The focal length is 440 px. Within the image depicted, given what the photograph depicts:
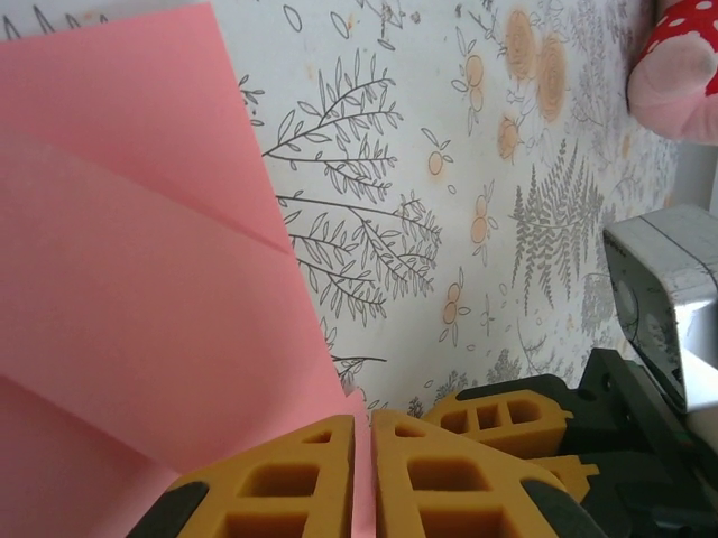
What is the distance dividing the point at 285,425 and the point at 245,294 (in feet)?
0.125

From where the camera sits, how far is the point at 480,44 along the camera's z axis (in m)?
0.164

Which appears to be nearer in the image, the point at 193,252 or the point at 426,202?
the point at 193,252

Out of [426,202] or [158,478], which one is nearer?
[158,478]

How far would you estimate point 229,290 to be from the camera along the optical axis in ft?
0.317

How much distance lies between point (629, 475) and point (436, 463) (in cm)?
8.1

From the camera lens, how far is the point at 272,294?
107 mm

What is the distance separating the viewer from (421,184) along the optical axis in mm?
148

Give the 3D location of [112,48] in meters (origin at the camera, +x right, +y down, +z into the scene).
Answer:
(-0.041, -0.038, 0.075)

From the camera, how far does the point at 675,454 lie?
0.124m

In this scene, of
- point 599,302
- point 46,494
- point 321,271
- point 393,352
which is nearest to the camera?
point 46,494

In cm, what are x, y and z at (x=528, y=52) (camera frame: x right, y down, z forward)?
(7.8, -9.7, 19.6)

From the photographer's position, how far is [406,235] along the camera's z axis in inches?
5.73

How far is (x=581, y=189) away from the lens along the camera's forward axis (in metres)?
0.278

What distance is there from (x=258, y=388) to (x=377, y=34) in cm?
10.0

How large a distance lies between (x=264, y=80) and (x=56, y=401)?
0.075m

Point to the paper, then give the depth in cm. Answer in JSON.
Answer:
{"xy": [146, 280], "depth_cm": 8.2}

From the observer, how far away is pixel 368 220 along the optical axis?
0.428 feet
